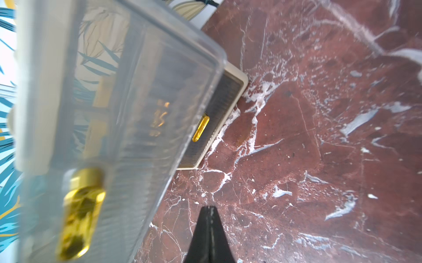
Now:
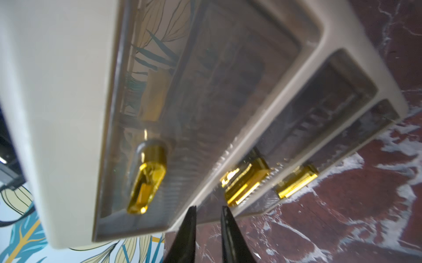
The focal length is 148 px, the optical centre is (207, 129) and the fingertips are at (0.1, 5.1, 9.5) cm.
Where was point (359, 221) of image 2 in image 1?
[240, 146]
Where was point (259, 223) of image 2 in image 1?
[196, 179]
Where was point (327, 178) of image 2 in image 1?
[227, 129]
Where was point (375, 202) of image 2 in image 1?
[245, 132]
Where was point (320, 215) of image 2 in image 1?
[225, 152]
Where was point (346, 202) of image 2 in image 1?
[235, 138]
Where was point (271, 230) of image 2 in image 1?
[203, 178]
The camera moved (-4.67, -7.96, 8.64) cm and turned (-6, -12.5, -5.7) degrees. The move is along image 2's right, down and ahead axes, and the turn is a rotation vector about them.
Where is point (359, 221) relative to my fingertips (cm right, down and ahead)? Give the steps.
In image 1: (240, 146)
Lens distortion: small
Without the rotation = (240, 146) rotated by (6, 12.5, 5.7) degrees = (275, 136)
Shift in y = 136 − 221 = -85 px
Pixels from centre = 136 − 129 = 7 px
Depth = (focal length × move down − pixels from centre × move ahead) ÷ shift = (148 × (-7.96) − 7 × 8.64) ÷ (-85) = (-1178.08 − 60.48) ÷ (-85) = -1238.56 ÷ (-85) = 14.6 cm
Right of the camera ≈ 15.0 cm
Down from the camera ≈ 8.5 cm
From the fingertips = (right, down, depth) − fingertips = (15.0, 8.5, 14.6) − (0.1, 5.1, 9.5) = (14.9, 3.4, 5.1) cm
Between the fingers? no
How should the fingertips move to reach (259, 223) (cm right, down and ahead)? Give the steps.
In image 1: (196, 179)
Lens distortion: small
Without the rotation = (196, 179) rotated by (6, 12.5, 5.7) degrees = (224, 163)
Shift in y = 163 − 223 = -60 px
Pixels from centre = 163 − 129 = 34 px
Depth = (focal length × move down − pixels from centre × move ahead) ÷ shift = (148 × (-7.96) − 34 × 8.64) ÷ (-60) = (-1178.08 − 293.76) ÷ (-60) = -1471.84 ÷ (-60) = 24.5 cm
Right of the camera ≈ 8.7 cm
Down from the camera ≈ 14.7 cm
From the fingertips = (right, down, depth) − fingertips = (8.7, 14.7, 24.5) − (0.1, 5.1, 9.5) = (8.6, 9.6, 15.0) cm
Between the fingers? no
